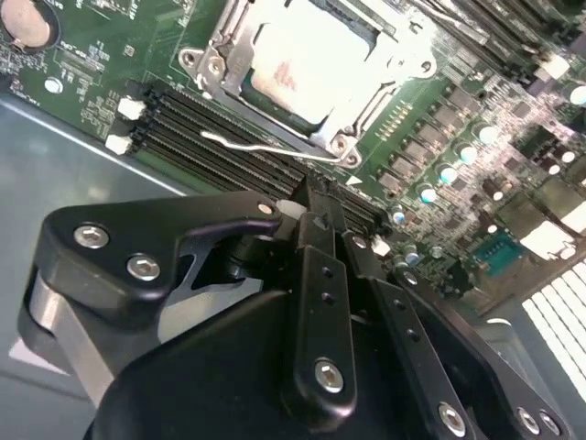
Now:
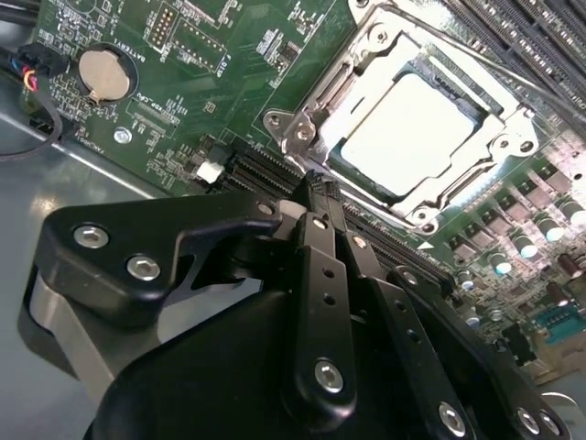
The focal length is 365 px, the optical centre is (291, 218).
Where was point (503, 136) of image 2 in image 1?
[397, 55]
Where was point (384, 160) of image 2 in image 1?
[292, 88]
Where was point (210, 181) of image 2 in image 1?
[132, 118]
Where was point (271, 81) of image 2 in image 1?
[179, 19]
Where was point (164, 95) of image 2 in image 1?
[85, 42]
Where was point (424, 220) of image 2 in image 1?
[343, 149]
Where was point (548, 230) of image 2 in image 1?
[462, 150]
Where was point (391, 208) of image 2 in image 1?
[310, 140]
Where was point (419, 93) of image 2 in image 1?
[311, 17]
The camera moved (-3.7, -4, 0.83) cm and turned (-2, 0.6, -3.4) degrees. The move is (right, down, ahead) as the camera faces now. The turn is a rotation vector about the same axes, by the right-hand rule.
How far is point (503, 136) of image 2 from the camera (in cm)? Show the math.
Match in image 1: (397, 55)
Lens distortion: small
Without the rotation = (397, 55) rotated by (2, -0.6, 3.4) degrees = (405, 47)
Parallax in x = 405 - 503 = -98 px
Pixels from centre = 405 - 291 = 114 px
Depth = (focal length · move right - pixels from centre · move ahead) / parallax = (365 · (-3.7) - 114 · 0.83) / (-98) = (-1350.5 - 94.62) / (-98) = -1445.12 / (-98) = 14.7 cm
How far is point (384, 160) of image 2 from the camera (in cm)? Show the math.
Match in image 1: (292, 88)
Lens distortion: small
Without the rotation = (292, 88) rotated by (2, -0.6, 3.4) degrees = (296, 74)
Parallax in x = 296 - 384 = -88 px
Pixels from centre = 296 - 291 = 5 px
Depth = (focal length · move right - pixels from centre · move ahead) / parallax = (365 · (-3.7) - 5 · 0.83) / (-88) = (-1350.5 - 4.15) / (-88) = -1354.65 / (-88) = 15.4 cm
